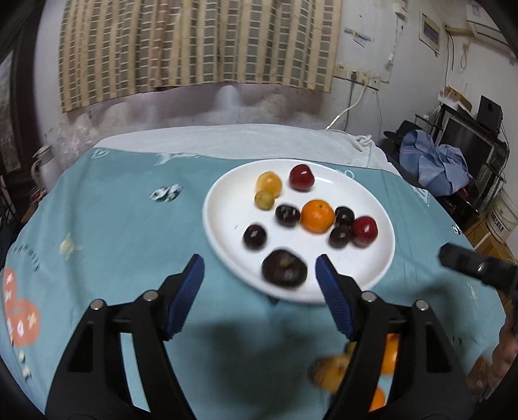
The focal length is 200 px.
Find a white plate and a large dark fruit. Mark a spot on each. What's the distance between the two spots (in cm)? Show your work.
White plate: pixel (378, 268), depth ≈ 18.7 cm
Large dark fruit: pixel (284, 271), depth ≈ 17.5 cm
Difference across the image ≈ 11.3 cm
Depth difference = 18.7 − 17.5 = 1.2 cm
Straight-line distance = √(difference across the image² + depth difference²) = √(11.3² + 1.2²) = 11.4 cm
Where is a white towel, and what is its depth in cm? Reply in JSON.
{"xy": [226, 138], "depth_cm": 47.7}
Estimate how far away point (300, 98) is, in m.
0.932
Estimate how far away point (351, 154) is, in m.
0.449
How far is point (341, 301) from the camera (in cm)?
7.5
